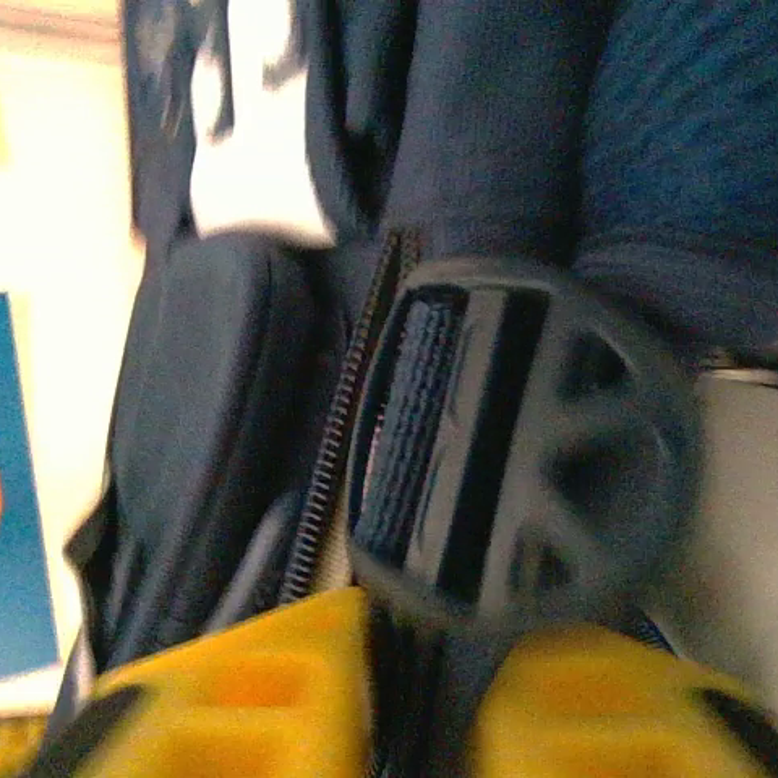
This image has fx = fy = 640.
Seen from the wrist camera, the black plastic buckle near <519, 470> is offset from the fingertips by 0.012 metres to the right.
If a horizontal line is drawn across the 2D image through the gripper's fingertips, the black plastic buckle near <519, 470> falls above it.
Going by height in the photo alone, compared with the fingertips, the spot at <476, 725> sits lower.
